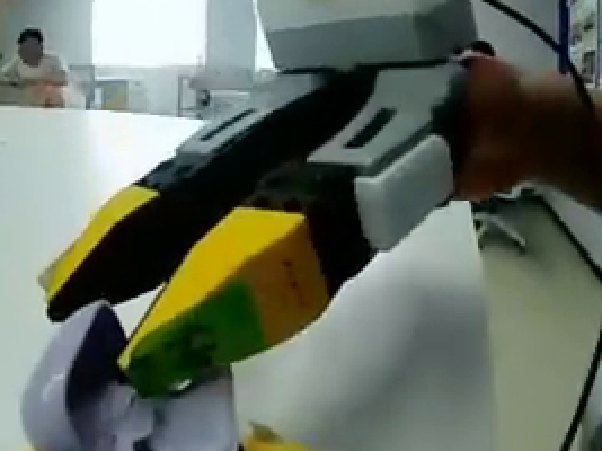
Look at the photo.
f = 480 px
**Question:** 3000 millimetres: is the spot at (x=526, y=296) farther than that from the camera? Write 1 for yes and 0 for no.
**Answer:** 0

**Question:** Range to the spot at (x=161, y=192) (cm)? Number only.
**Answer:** 13.5

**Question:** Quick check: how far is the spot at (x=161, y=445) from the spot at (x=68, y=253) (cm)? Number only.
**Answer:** 7.0

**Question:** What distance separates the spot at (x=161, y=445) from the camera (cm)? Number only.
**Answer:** 8.0

